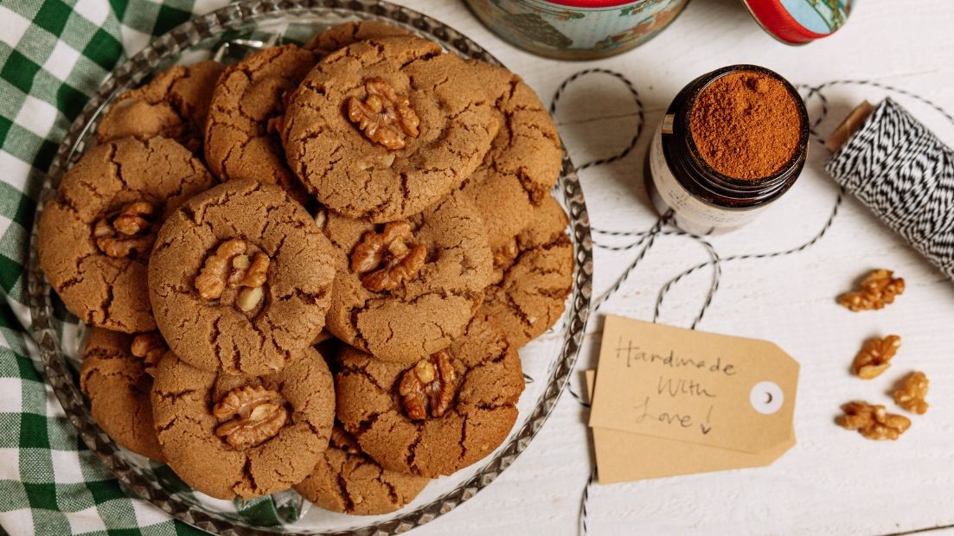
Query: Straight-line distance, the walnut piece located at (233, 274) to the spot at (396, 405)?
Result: 8.2 cm
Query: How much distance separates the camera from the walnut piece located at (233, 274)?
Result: 38.7 cm
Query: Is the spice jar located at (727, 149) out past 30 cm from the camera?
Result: Yep
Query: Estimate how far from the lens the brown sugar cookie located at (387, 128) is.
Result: 39.7 cm
